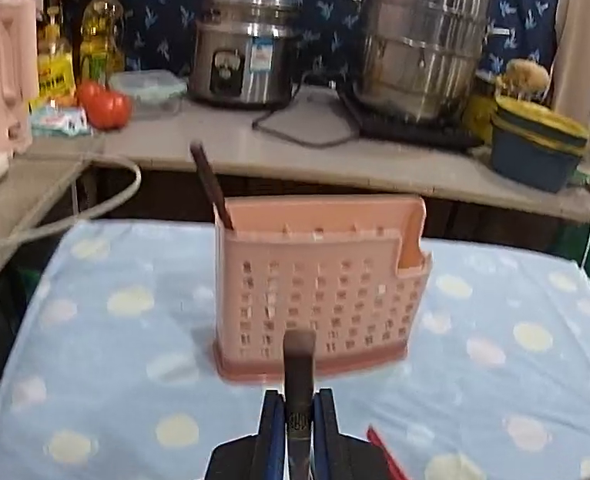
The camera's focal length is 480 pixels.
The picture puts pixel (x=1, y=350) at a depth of 59.6 cm.
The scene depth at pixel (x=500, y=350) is 46.8 cm.
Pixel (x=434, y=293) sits 55.0 cm from the camera.
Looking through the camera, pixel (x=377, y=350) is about 43.0 cm away.
